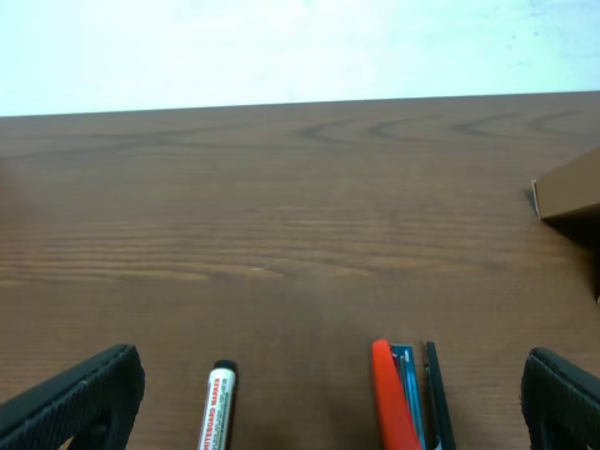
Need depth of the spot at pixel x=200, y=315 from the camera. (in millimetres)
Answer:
308
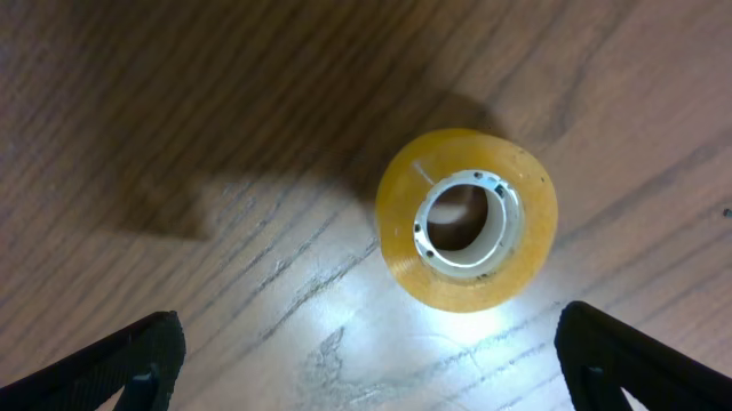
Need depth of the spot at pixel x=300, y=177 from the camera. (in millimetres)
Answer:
120
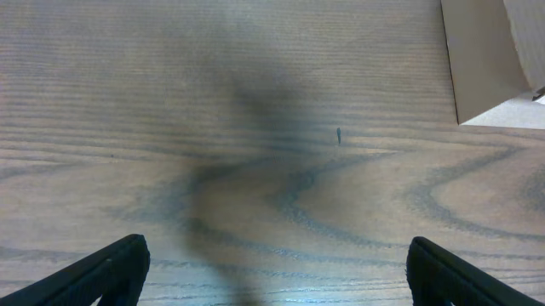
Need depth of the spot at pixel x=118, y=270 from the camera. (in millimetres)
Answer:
82
